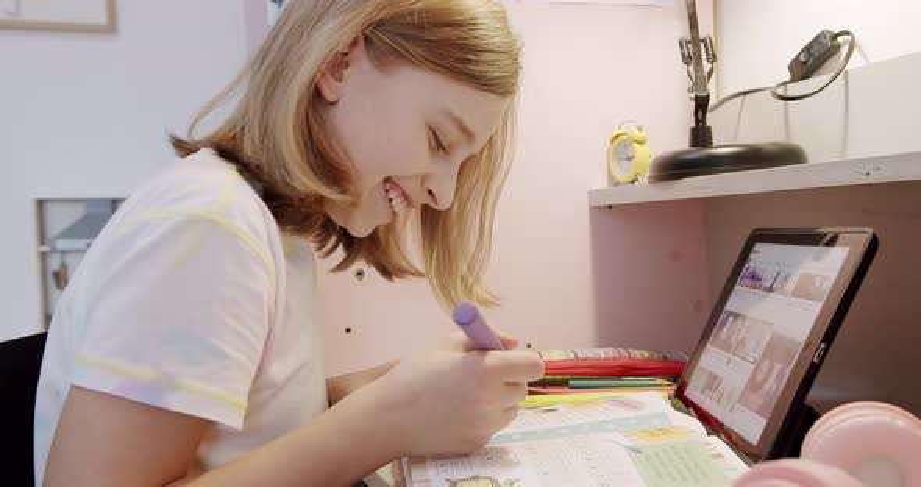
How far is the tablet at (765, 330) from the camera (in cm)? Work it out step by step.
Opposite edges: (851, 227), (750, 460)
Real size ≈ 22.8 cm
Apparent size = √((851 − 750)² + (460 − 227)²) = 254 px
Focal length ≈ 630 px
Depth = focal length × real size / apparent size = 630 × 22.8 / 254 = 56.6 cm
